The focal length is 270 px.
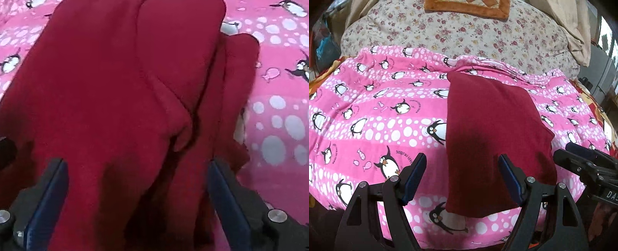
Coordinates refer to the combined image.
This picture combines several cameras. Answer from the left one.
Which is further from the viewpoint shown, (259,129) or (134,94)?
(259,129)

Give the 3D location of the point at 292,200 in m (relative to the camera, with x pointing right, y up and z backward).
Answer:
(0.098, -0.055, -0.169)

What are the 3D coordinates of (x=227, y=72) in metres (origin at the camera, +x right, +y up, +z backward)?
(0.063, 0.044, -0.221)

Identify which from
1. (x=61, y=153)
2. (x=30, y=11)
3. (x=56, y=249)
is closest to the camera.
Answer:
(x=56, y=249)

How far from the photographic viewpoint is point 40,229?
76 mm

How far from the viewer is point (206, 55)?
18.7 centimetres

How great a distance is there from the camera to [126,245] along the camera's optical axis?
14.6cm

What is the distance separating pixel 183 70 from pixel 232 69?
0.07 meters

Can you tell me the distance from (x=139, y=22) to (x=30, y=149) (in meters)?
0.14

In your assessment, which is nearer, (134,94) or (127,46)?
(134,94)

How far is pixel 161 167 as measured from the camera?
16.1cm

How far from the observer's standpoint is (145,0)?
23.9 centimetres

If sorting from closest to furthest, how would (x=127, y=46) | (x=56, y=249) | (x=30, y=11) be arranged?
(x=56, y=249), (x=127, y=46), (x=30, y=11)

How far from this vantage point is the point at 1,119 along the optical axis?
7.90 inches

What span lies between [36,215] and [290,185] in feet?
0.55

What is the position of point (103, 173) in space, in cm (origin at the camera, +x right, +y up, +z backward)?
(-3.0, -2.9, -15.5)

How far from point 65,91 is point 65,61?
3.4cm

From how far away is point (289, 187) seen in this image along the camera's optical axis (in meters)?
0.17

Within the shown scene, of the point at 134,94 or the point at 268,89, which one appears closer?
the point at 134,94

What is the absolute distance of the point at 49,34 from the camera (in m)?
0.24

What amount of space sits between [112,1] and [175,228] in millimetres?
221

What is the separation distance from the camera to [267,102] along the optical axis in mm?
214

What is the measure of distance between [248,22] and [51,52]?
0.749 ft
